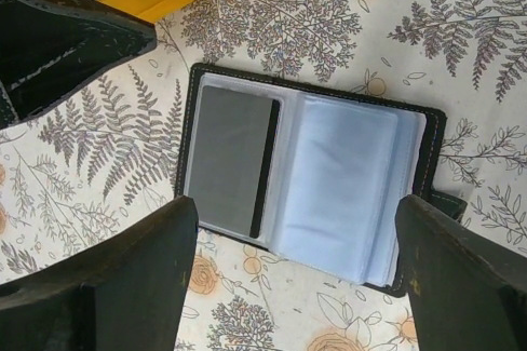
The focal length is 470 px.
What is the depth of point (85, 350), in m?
0.073
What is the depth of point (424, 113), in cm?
23.8
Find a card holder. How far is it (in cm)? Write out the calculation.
Location: (305, 156)
Endpoints: (284, 257), (320, 88)
Apparent size = √((320 - 284)² + (257 - 88)²) = 173 px
Physical size ≈ 10.0 cm
Distance = focal length × physical size / apparent size = 470 × 10.0 / 173 = 27.2 cm
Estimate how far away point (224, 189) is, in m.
0.290
